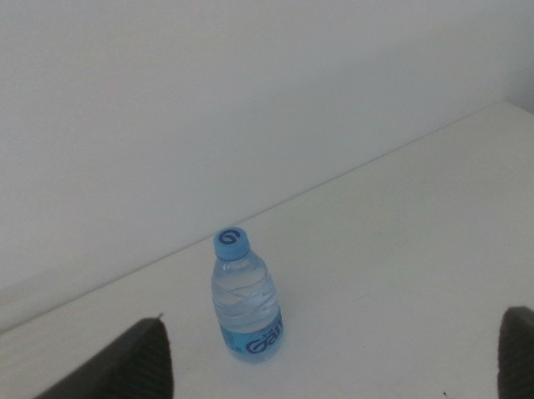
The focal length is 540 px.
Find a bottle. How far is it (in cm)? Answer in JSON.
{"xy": [244, 297], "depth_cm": 50.9}
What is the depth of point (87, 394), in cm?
8.5
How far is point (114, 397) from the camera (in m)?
0.090
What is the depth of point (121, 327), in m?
0.631
